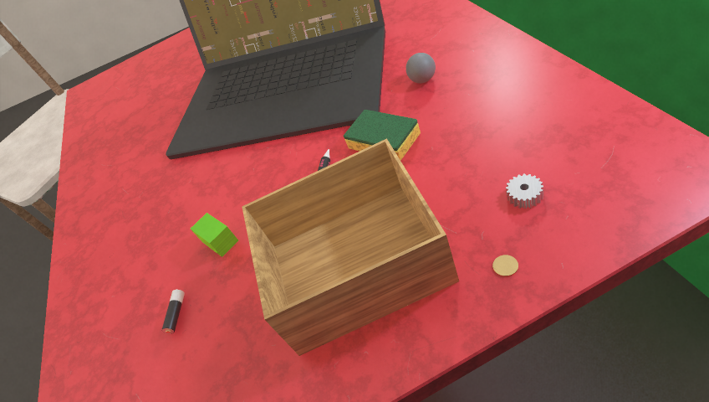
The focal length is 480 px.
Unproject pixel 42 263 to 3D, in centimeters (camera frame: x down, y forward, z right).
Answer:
(24.0, 183.6, -120.4)

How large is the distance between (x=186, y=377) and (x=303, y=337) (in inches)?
5.71

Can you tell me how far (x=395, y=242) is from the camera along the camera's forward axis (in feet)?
1.726

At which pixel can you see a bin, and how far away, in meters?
(342, 243), 0.549 meters

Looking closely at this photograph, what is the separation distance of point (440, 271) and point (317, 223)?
7.05 inches

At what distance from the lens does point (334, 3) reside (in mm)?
820

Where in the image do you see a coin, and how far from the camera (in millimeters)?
(505, 265), 468 millimeters

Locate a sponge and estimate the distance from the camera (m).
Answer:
(381, 129), 0.623 m

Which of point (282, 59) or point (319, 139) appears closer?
point (319, 139)

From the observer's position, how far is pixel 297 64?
0.825 meters

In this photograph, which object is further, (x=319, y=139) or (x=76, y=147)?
(x=76, y=147)

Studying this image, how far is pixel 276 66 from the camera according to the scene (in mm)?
841

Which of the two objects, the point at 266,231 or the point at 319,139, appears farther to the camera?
the point at 319,139

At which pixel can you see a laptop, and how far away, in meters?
(279, 69), 0.830 meters

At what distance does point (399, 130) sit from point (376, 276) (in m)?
0.245

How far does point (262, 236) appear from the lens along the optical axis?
1.781 ft

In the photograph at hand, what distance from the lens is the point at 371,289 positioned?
0.438m

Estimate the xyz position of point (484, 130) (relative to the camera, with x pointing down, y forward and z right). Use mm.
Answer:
(-89, 600, 164)

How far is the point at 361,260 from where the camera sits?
20.67 inches

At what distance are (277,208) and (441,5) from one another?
51.1 centimetres

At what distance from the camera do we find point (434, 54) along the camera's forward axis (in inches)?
29.17
